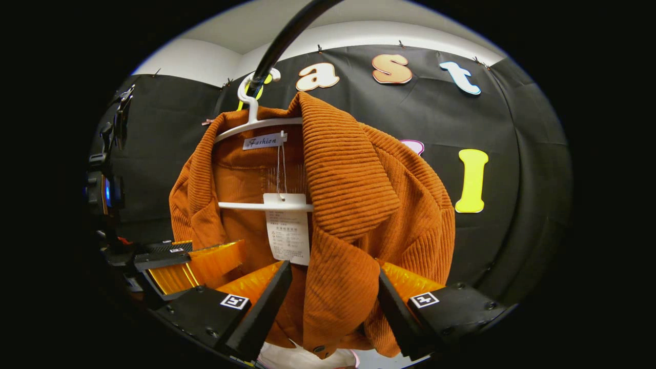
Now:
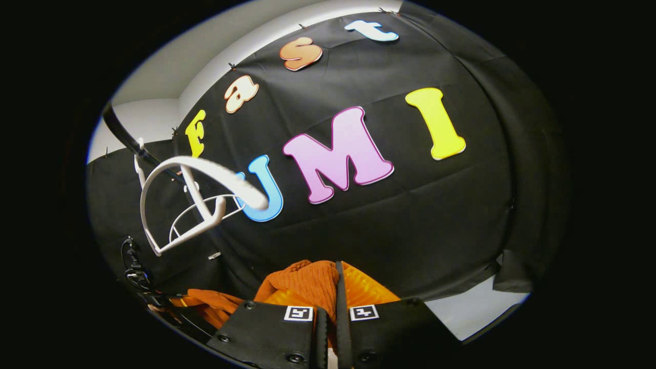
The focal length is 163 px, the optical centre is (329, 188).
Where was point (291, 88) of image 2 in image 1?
[369, 96]
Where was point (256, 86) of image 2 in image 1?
[337, 78]
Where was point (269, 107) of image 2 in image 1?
[342, 103]
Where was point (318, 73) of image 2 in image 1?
[399, 95]
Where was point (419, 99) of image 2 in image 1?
[469, 157]
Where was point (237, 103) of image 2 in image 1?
[309, 85]
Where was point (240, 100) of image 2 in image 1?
[315, 84]
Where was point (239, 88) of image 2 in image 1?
[318, 72]
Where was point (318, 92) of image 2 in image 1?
[393, 113]
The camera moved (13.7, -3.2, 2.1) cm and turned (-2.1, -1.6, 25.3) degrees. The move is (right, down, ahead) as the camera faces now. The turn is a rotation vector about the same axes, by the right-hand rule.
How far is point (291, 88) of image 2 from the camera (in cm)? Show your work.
Match in image 1: (369, 96)
Lens distortion: too large to triangulate
Estimated depth ≈ 54.6 cm
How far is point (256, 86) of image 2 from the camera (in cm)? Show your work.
Match in image 1: (337, 78)
Lens distortion: too large to triangulate
Estimated depth ≈ 58.3 cm
